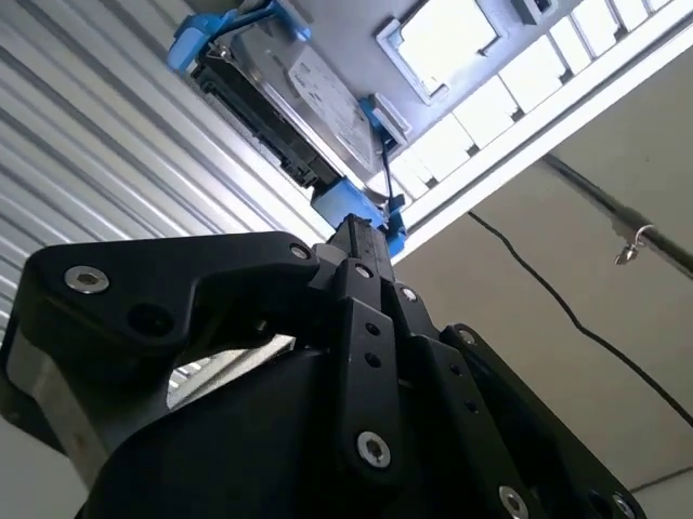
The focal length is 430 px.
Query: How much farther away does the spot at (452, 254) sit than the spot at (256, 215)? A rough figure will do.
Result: Around 945mm.
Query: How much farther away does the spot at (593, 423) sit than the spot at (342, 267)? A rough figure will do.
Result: Around 1594mm.
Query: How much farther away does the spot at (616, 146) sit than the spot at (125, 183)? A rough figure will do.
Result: Around 784mm.
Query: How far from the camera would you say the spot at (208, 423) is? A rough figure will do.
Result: Around 64mm.
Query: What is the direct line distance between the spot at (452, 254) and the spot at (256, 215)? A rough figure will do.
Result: Around 1026mm.
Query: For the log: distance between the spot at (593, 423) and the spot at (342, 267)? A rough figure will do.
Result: Around 2001mm.
